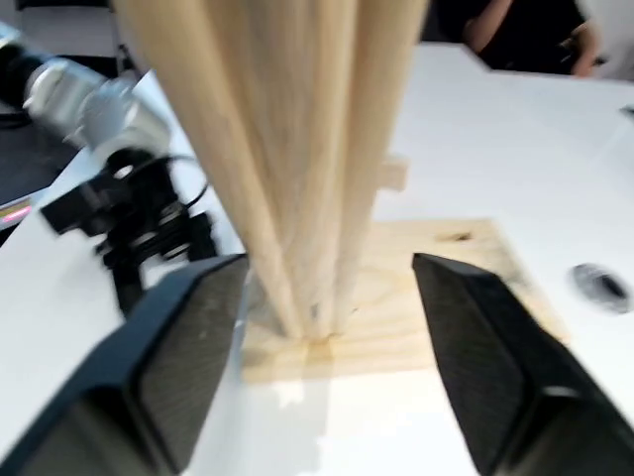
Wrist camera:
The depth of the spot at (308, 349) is 21.5 cm.
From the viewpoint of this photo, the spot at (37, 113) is 25.7 cm away.
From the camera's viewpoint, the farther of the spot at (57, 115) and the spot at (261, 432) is the spot at (57, 115).
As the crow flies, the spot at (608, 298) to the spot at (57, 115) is 53.1 cm.
